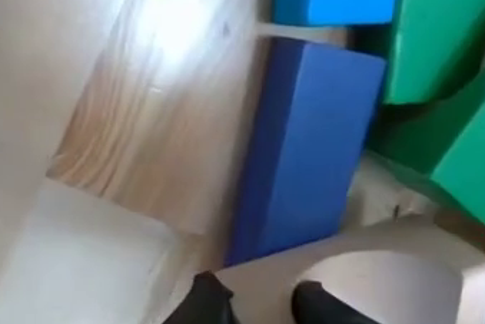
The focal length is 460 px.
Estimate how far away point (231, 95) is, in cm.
11.3
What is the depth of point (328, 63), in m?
0.102
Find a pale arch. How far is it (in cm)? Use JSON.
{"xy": [402, 296], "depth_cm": 11.5}
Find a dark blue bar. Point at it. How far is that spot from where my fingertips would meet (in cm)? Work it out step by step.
Where the fingertips would meet: pixel (262, 298), depth ≈ 10.9 cm
Dark blue bar: pixel (302, 145), depth ≈ 10.9 cm
Ahead = object depth − fingertip depth = 10.9 − 10.9 = 0.0 cm
Right of the fingertips ≈ 0.9 cm
Down from the fingertips ≈ -3.6 cm
Total distance = √(ahead² + right² + down²) = √(0.0² + 0.9² + (-3.6)²) = 3.7 cm
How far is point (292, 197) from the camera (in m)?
0.114
